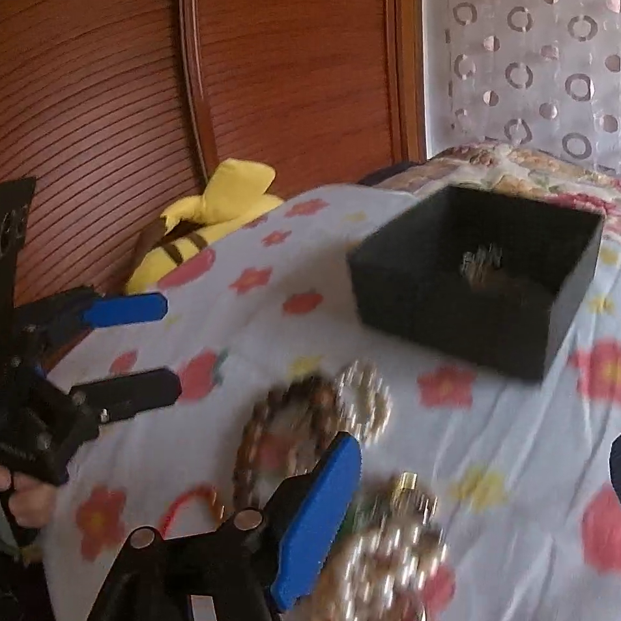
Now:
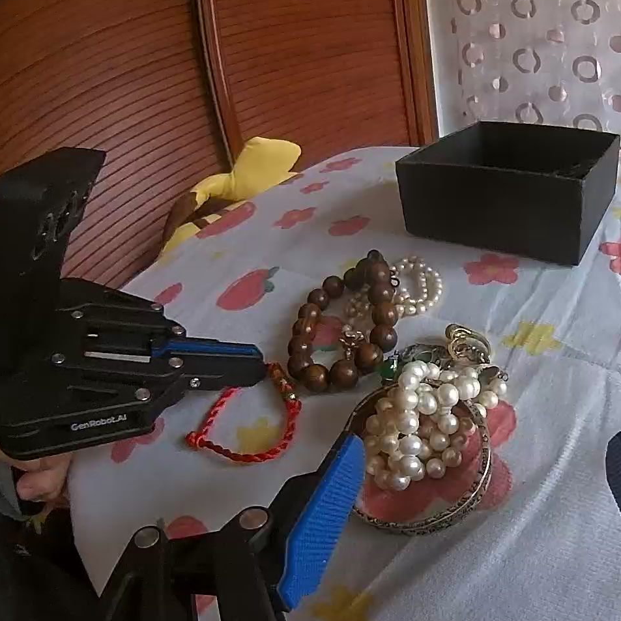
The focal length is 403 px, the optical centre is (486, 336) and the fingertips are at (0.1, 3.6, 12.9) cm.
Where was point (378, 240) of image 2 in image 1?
[330, 329]
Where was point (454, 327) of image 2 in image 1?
[398, 474]
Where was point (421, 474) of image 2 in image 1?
out of view
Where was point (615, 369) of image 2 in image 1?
[563, 533]
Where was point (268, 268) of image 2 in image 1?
[219, 351]
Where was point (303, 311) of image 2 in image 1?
[248, 433]
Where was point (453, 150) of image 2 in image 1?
[414, 225]
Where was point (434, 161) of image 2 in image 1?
[391, 259]
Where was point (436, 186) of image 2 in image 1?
[390, 292]
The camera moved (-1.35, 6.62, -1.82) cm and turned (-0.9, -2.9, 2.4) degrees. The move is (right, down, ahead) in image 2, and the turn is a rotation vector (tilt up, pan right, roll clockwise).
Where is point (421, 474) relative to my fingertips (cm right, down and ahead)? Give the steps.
Match in image 1: out of view, so can't triangulate
Estimated depth ~ 13.6 cm
Right of the camera ~ -2.3 cm
Down from the camera ~ 4.9 cm
From the fingertips = (right, down, depth) - fingertips = (-2.3, 4.9, 13.6) - (0.1, 3.6, 12.9) = (-2.4, 1.3, 0.7) cm
Is that point where the fingertips would close? maybe
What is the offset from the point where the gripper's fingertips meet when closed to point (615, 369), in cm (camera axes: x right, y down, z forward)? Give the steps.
Match in image 1: (563, 533)
Lens distortion: too large to triangulate
Estimated depth ~ 17.6 cm
Right of the camera ~ 5.9 cm
Down from the camera ~ 1.5 cm
From the fingertips = (right, down, depth) - fingertips = (5.9, 1.5, 17.6) - (0.1, 3.6, 12.9) = (5.8, -2.1, 4.7) cm
Is that point where the fingertips would close? no
